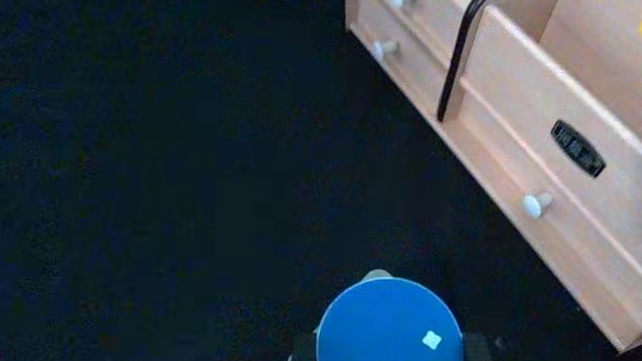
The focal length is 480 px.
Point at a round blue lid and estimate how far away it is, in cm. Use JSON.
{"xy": [388, 336], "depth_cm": 15.5}
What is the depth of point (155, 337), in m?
0.224
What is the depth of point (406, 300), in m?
0.159
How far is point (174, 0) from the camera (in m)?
0.351
